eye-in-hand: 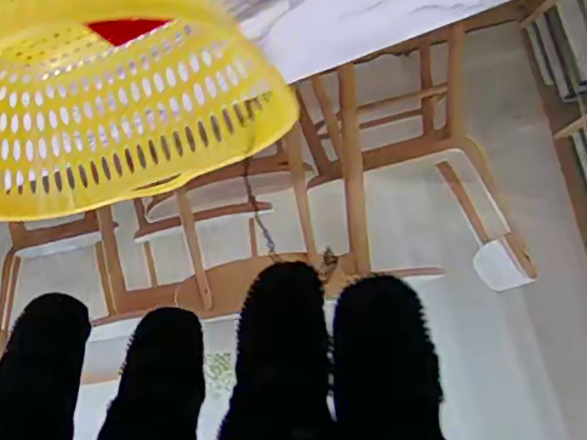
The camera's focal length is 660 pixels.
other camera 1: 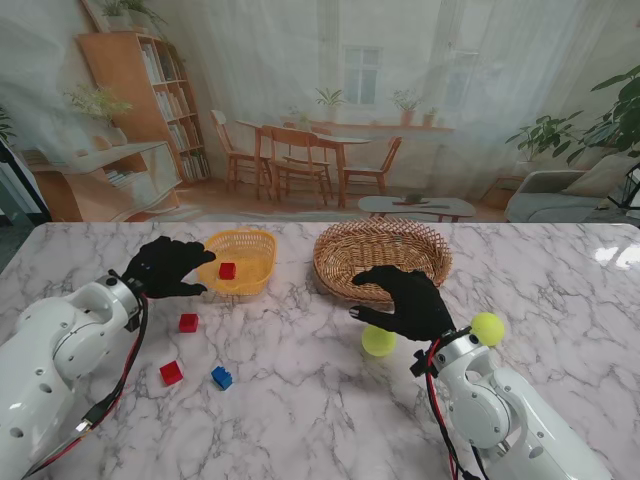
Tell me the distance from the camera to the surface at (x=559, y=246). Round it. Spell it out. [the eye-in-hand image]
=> seventy-four centimetres
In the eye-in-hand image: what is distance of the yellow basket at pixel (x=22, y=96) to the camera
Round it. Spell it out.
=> thirty-one centimetres
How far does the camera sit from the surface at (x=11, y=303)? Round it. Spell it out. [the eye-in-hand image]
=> seventy-five centimetres
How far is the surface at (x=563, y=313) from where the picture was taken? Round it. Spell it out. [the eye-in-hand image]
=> seventy-two centimetres
